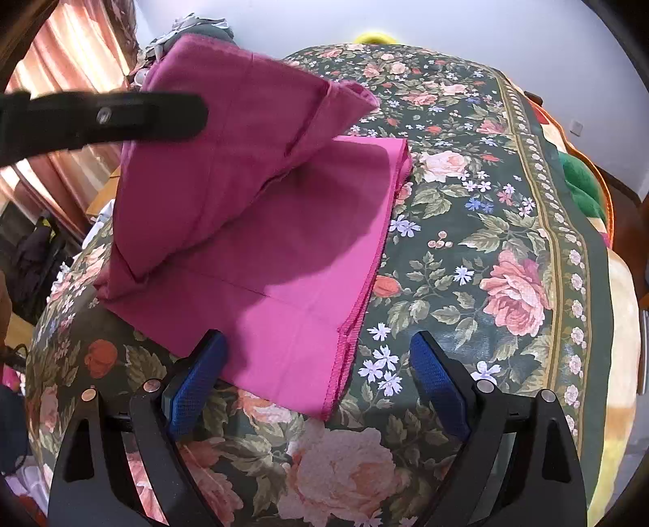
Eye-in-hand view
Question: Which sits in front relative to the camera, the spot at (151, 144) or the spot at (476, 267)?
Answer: the spot at (151, 144)

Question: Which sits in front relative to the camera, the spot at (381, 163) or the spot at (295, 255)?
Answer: the spot at (295, 255)

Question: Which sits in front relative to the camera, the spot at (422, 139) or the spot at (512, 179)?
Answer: the spot at (512, 179)

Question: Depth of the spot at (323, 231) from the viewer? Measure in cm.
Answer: approx. 16.2 cm

